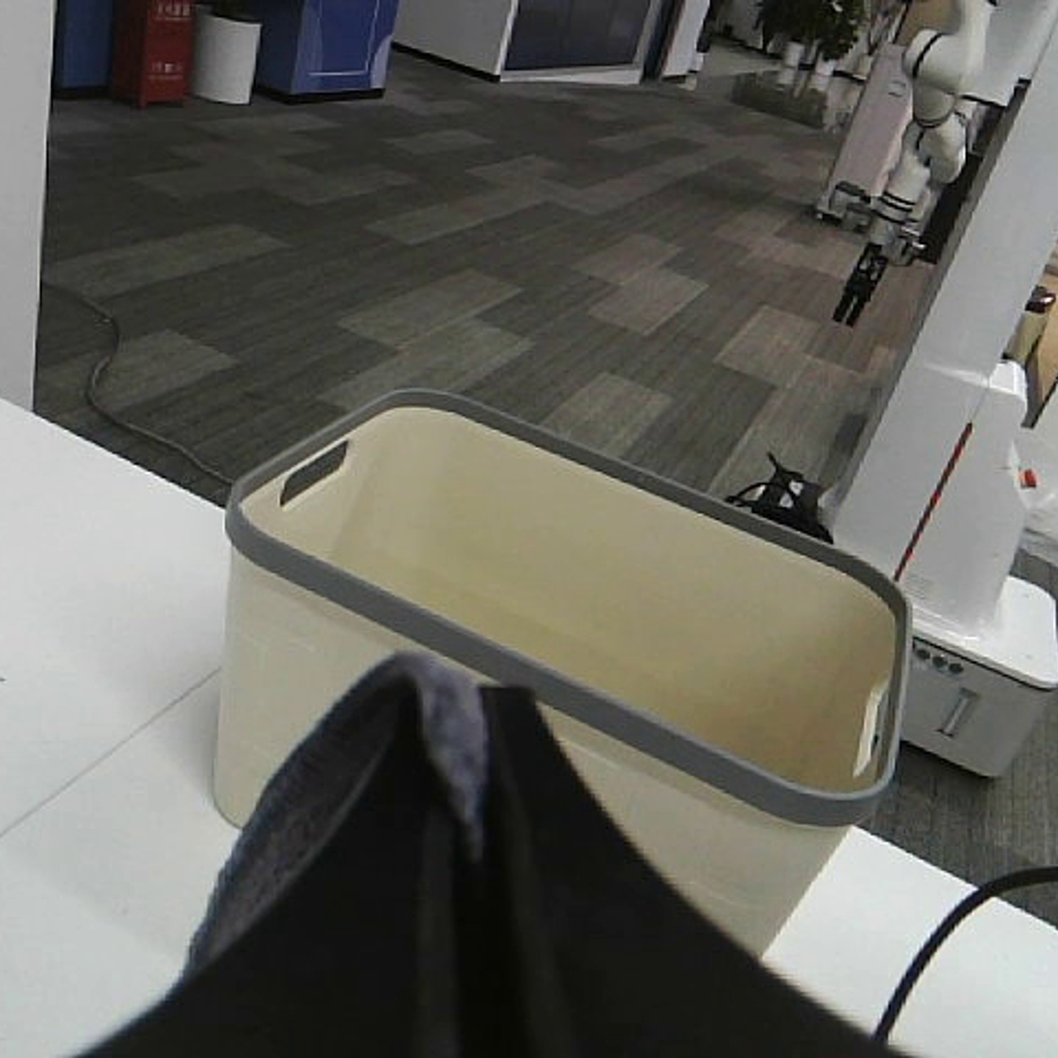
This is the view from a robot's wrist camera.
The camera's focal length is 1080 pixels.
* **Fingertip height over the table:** 0.415 m
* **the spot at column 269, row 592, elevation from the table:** 0.175 m
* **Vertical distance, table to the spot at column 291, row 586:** 0.184 m
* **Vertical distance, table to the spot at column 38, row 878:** 0.000 m
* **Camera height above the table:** 0.496 m
